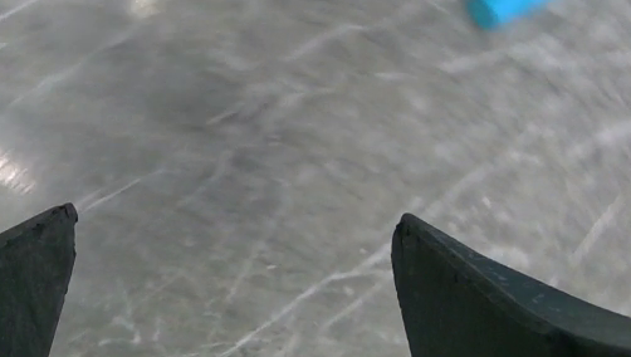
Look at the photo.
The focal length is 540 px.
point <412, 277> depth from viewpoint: 133mm
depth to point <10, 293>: 104mm
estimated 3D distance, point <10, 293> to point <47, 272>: 19mm
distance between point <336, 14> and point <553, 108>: 174mm
